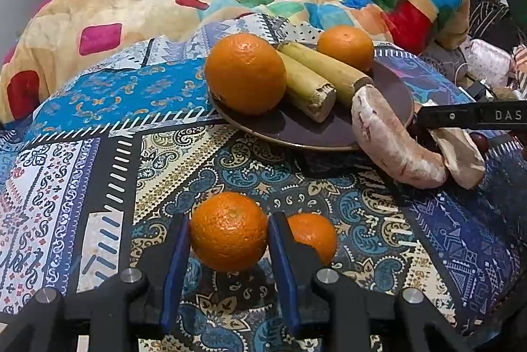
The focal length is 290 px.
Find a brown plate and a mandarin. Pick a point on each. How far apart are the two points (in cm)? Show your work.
Brown plate: at (285, 126), depth ≈ 22.6 cm
Mandarin: at (243, 70), depth ≈ 19.6 cm
Difference across the image ≈ 5.0 cm
Depth difference = 22.6 - 19.6 = 3.0 cm
Distance = √(difference across the image² + depth difference²) = √(5.0² + 3.0²) = 5.8 cm
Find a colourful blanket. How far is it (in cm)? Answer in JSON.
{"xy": [408, 7], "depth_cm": 57.4}
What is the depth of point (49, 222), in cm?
17.0
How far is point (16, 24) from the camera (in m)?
1.461
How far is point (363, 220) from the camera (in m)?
0.165
